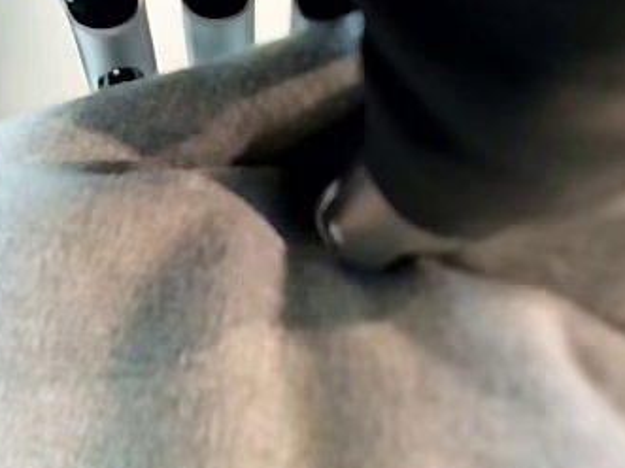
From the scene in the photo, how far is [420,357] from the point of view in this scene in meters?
0.093

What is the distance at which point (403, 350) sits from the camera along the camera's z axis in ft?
0.306

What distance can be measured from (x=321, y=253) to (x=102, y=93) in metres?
0.045

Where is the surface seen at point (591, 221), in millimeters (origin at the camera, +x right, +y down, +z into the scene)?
(48, -2, 101)

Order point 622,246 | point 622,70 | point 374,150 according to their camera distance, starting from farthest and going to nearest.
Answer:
point 622,246 → point 374,150 → point 622,70

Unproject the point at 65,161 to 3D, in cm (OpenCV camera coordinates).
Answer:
(-3.9, -1.2, 9.4)

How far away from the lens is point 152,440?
87mm

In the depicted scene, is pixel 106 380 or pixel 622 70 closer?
pixel 622 70

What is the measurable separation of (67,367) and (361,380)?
0.045 metres

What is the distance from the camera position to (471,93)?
2.43 inches

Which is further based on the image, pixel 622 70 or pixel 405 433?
pixel 405 433

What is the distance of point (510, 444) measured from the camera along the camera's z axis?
87mm

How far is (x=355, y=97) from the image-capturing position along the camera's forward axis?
10.1 centimetres

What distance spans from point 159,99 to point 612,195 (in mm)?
68

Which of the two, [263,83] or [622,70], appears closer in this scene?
[622,70]

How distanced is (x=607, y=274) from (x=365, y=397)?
0.049 m

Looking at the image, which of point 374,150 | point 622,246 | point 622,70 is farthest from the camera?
point 622,246

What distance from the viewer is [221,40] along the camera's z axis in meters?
0.137

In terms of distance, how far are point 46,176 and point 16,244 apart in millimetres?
12

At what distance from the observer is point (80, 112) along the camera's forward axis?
9.7 centimetres

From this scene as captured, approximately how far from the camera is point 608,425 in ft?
0.295

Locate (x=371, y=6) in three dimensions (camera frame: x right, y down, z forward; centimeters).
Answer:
(0.6, -2.4, 6.3)
